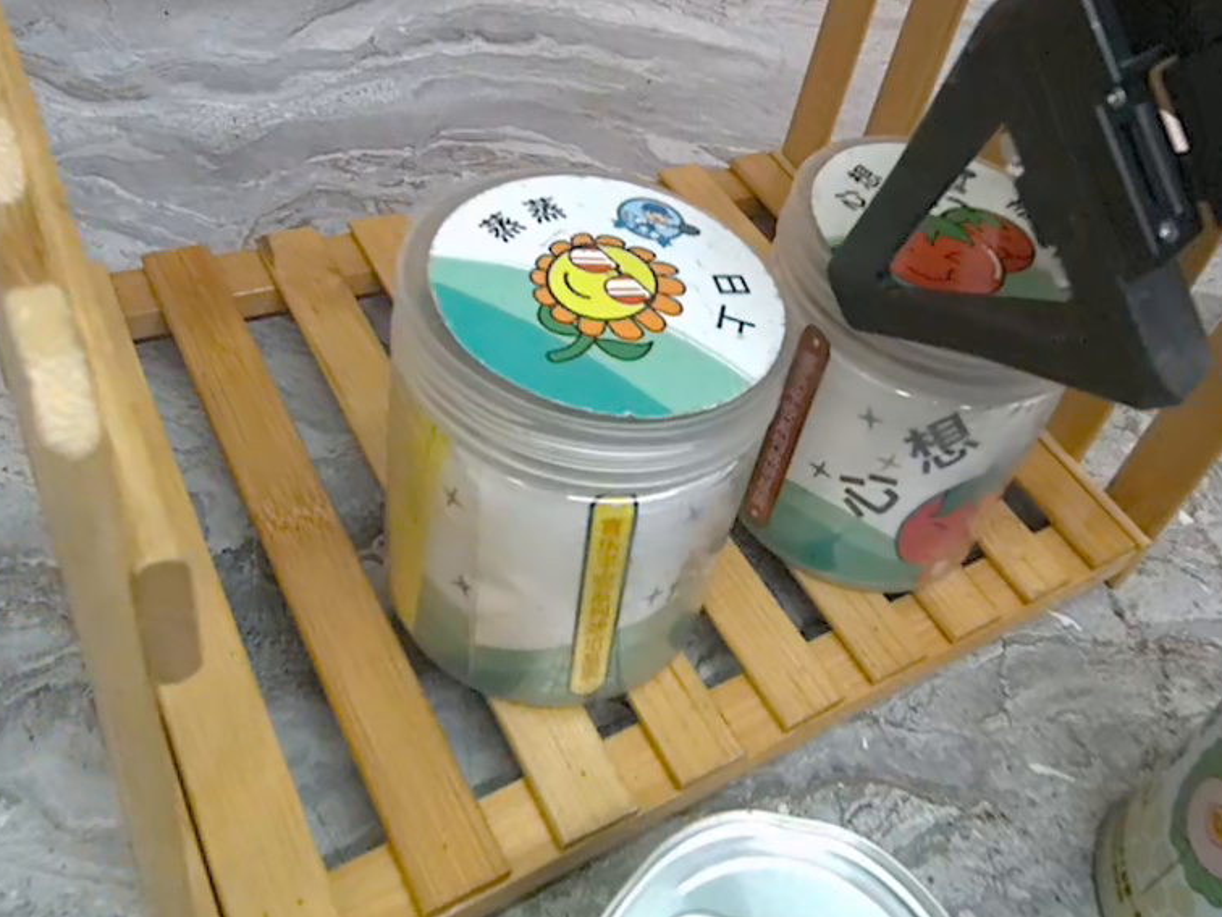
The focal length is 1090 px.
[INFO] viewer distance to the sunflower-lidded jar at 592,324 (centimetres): 20.8
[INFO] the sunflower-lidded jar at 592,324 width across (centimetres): 7.1
